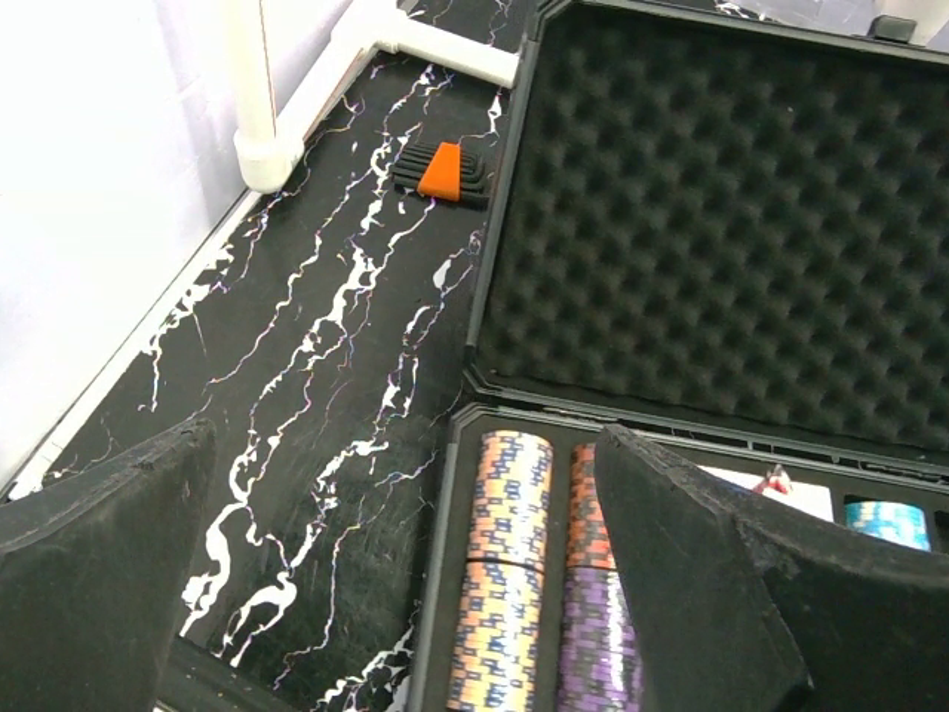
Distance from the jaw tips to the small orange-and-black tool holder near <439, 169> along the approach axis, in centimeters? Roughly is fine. 34
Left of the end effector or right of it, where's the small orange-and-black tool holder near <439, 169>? right
